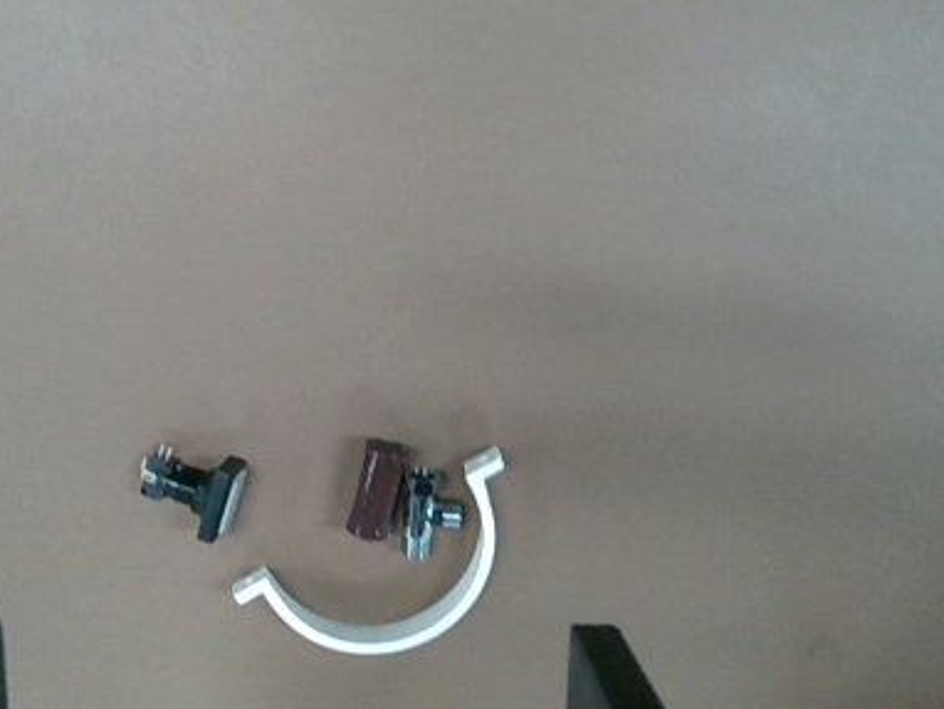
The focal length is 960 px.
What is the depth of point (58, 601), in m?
0.652
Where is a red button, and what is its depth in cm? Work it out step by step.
Pixel: (386, 487)
Opposite edges: (366, 540), (391, 442)
Size in pixels = sqrt((391 - 366)^2 + (540 - 442)^2) = 101 px
Actual size: about 6.6 cm
Depth = focal length * actual size / size in pixels = 960 * 6.6 / 101 = 62.7 cm
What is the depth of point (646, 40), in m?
0.587
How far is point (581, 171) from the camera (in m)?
0.602
